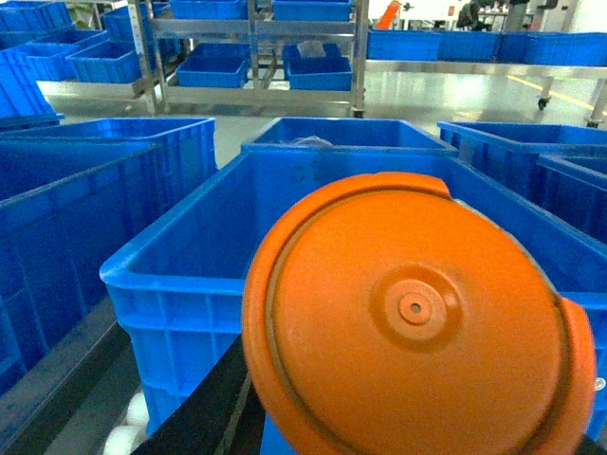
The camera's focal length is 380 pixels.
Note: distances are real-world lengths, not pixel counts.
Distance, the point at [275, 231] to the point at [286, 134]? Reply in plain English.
Around 0.991 meters, point to point.
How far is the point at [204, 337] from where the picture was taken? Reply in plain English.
Depth: 0.215 meters.
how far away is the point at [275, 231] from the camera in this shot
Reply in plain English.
It's about 0.068 meters away.
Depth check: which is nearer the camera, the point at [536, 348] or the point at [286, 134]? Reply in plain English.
Should be the point at [536, 348].
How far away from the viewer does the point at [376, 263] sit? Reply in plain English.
0.064 meters from the camera.
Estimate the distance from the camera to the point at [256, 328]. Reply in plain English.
I'd say 0.066 meters.
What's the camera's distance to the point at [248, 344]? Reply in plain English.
Estimated at 0.067 meters.
